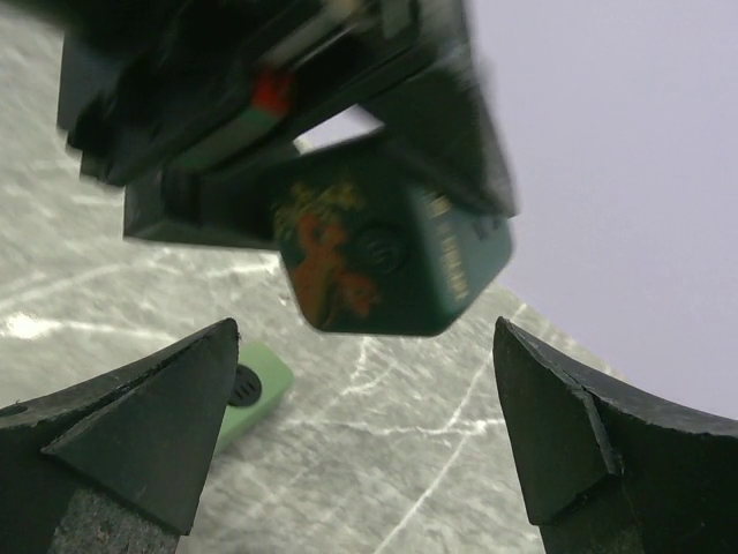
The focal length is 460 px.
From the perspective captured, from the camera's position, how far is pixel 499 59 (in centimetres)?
53.5

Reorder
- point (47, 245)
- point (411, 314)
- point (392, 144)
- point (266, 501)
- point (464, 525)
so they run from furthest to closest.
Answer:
point (464, 525)
point (47, 245)
point (266, 501)
point (411, 314)
point (392, 144)

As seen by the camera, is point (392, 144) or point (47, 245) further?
point (47, 245)

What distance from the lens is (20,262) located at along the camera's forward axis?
1.058ft

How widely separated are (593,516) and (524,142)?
0.56 m

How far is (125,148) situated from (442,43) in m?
0.07

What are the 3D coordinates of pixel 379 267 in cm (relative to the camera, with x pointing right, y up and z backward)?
(0.1, 0.2, -12.0)

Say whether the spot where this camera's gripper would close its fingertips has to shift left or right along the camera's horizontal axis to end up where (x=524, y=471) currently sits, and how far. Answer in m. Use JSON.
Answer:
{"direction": "right", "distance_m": 0.043}

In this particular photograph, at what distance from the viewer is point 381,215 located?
0.378ft

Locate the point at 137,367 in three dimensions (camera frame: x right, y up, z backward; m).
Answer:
(-0.054, -0.021, -0.101)

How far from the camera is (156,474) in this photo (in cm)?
9.7

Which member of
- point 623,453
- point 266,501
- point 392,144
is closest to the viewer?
point 623,453

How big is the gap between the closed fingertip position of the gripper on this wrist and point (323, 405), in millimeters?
249

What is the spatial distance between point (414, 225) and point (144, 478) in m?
0.08

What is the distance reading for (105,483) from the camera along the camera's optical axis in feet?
0.26

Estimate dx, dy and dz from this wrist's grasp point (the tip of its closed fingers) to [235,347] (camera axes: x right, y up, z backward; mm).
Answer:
(-42, -6, -2)

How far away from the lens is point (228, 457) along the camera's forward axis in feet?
1.01

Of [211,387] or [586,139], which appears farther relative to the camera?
[586,139]

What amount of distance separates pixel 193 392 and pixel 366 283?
2.08 inches

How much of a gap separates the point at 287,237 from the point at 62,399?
71mm

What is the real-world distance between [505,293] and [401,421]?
32.6cm

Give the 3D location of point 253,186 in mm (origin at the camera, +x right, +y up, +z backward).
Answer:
(-38, 27, -138)

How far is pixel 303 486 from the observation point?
0.32m

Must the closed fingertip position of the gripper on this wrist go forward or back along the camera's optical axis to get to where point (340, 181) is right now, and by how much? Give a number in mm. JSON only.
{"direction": "back", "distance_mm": 32}

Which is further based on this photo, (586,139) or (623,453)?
(586,139)

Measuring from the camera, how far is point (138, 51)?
84 millimetres

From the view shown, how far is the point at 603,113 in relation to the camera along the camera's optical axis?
20.86 inches
